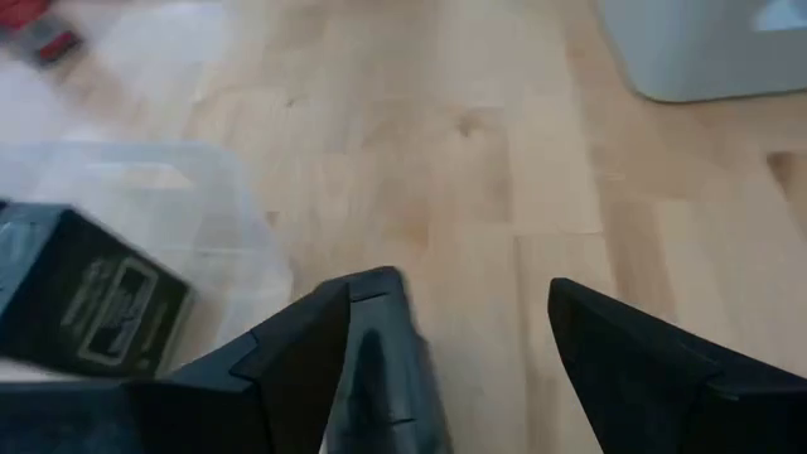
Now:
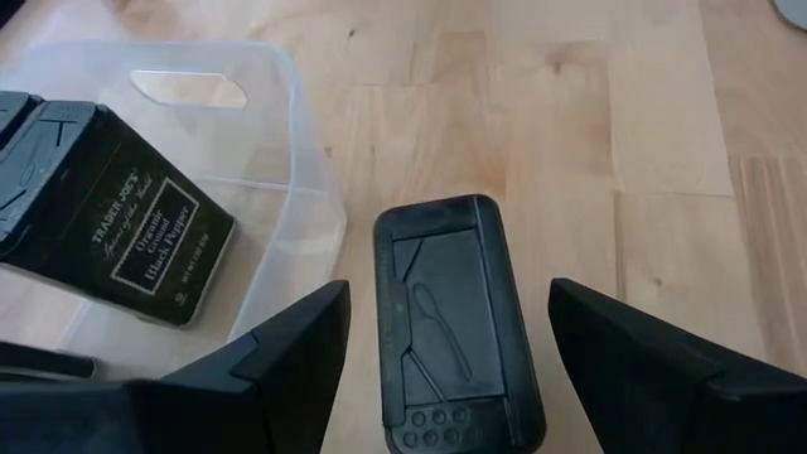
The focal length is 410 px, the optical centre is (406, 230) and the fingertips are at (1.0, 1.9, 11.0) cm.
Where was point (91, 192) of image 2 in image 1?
[60, 281]
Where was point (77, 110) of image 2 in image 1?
[44, 212]
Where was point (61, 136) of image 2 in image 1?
[31, 236]
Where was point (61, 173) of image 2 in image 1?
[35, 270]
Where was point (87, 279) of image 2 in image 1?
[61, 359]
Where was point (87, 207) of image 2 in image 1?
[57, 295]
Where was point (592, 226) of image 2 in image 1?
[498, 266]
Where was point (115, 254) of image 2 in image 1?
[83, 333]
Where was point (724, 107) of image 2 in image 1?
[594, 160]
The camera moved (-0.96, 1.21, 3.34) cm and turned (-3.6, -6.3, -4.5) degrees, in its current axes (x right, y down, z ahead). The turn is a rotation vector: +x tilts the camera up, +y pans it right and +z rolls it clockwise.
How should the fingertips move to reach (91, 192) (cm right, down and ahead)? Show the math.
Same point in image 1: (60, 281)
Lens distortion: small
With the camera's turn undone = (60, 281) rotated by (3.6, 6.3, 4.5) degrees = (130, 229)
Disparity in x = 130 - 91 = 39 px
Pixels from centre = 130 - 406 = -276 px
Depth = (focal length * move right - pixels from centre * move ahead) / disparity = (410 * (-0.96) - (-276) * 3.34) / 39 = (-393.6 - (-921.84)) / 39 = 528.24 / 39 = 13.5 cm
Right of the camera = (x - centre x) * depth / focal length = (91 - 406) * 13.5 / 410 = -10.4 cm
Down from the camera = (y - centre y) * depth / focal length = (192 - 230) * 13.5 / 410 = -1.3 cm
From the fingertips = (right, down, depth) - fingertips = (-10.4, -1.3, 13.5) - (1.0, 1.9, 11.0) = (-11.4, -3.2, 2.5) cm
Would the fingertips close on that exact spot? no
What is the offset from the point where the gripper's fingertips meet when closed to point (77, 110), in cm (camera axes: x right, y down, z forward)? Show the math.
Same point in image 1: (44, 212)
Lens distortion: small
With the camera's turn undone = (44, 212) rotated by (3.6, 6.3, 4.5) degrees = (119, 164)
Disparity in y = 164 - 110 = 54 px
Pixels from centre = 164 - 230 = -66 px
Depth = (focal length * move down - pixels from centre * move ahead) / disparity = (410 * 1.21 - (-66) * 3.34) / 54 = (496.1 - (-220.44)) / 54 = 716.54 / 54 = 13.3 cm
Right of the camera: about -10.8 cm
Down from the camera: about -4.0 cm
From the fingertips = (right, down, depth) - fingertips = (-10.8, -4.0, 13.3) - (1.0, 1.9, 11.0) = (-11.8, -5.9, 2.3) cm
Would the fingertips close on that exact spot? no
